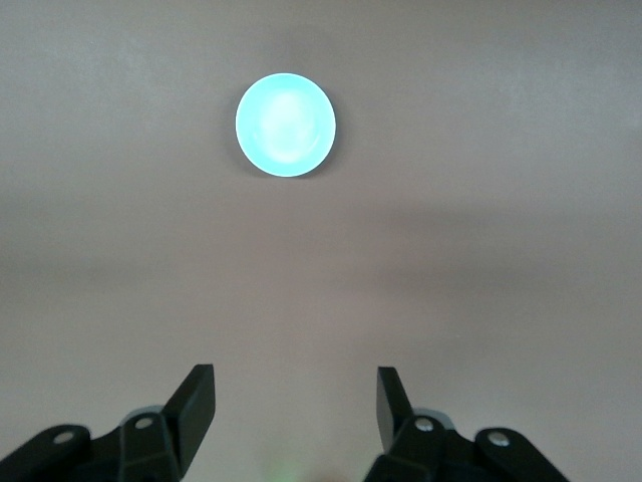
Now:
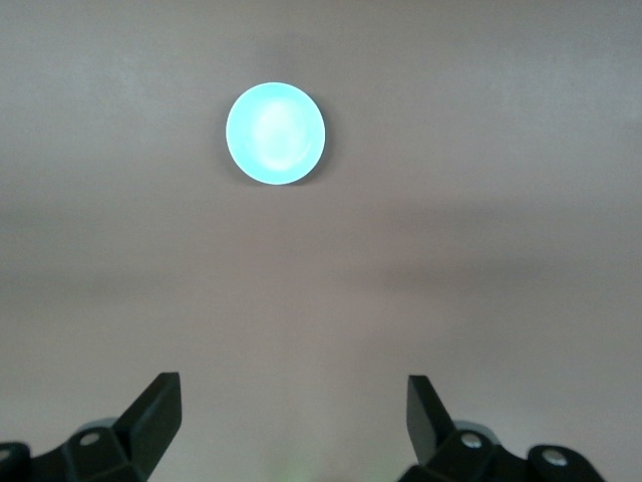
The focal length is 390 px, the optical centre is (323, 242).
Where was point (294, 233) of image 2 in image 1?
[298, 226]
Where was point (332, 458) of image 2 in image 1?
[326, 453]
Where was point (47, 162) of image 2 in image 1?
[47, 144]
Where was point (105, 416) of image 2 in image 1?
[97, 406]
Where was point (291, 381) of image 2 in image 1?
[288, 375]
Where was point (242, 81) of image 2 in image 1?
[252, 71]
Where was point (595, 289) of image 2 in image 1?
[590, 292]
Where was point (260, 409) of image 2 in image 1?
[256, 402]
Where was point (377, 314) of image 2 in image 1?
[377, 311]
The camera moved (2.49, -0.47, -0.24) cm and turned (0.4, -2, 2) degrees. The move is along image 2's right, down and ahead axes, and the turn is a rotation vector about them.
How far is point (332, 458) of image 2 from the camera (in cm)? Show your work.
Match in image 1: (326, 453)
Lens distortion: small
Corrected for the turn = (326, 453) rotated by (-0.4, 2, -2) degrees = (347, 456)
Shift in x = 347 − 332 = 15 px
Pixels from centre = 347 − 323 = 24 px
Depth = (focal length × move right − pixels from centre × move ahead) / shift = (390 × 2.49 − 24 × (-0.24)) / 15 = (971.1 − (-5.76)) / 15 = 976.86 / 15 = 65.1 cm
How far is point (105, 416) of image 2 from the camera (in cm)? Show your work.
Match in image 1: (97, 406)
Lens distortion: small
Corrected for the turn = (97, 406) rotated by (-0.4, 2, -2) degrees = (120, 413)
Shift in x = 120 − 105 = 15 px
Pixels from centre = 120 − 323 = -203 px
Depth = (focal length × move right − pixels from centre × move ahead) / shift = (390 × 2.49 − (-203) × (-0.24)) / 15 = (971.1 − 48.72) / 15 = 922.38 / 15 = 61.5 cm
